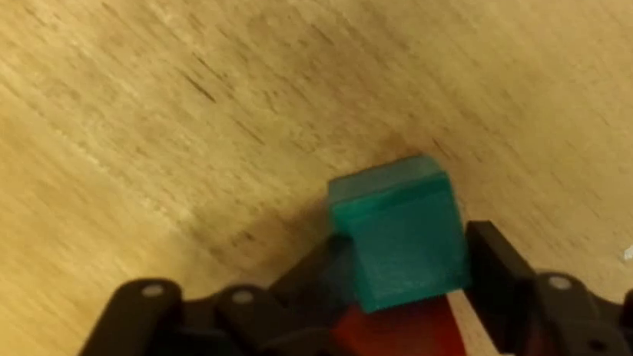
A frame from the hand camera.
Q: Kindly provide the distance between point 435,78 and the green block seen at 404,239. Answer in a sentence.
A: They're about 5.1 cm apart.
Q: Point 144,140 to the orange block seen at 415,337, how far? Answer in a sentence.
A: My estimate is 10.0 cm.
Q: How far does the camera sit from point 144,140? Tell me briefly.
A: Approximately 17.5 cm.
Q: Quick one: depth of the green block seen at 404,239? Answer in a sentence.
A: It's about 15.6 cm away.
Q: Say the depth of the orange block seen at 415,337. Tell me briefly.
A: Approximately 15.7 cm.
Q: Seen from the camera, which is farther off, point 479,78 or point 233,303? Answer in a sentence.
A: It would be point 479,78.
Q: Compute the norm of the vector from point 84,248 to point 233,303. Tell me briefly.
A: Somewhere around 9.3 cm.
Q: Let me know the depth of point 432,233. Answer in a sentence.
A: Its depth is about 15.5 cm.
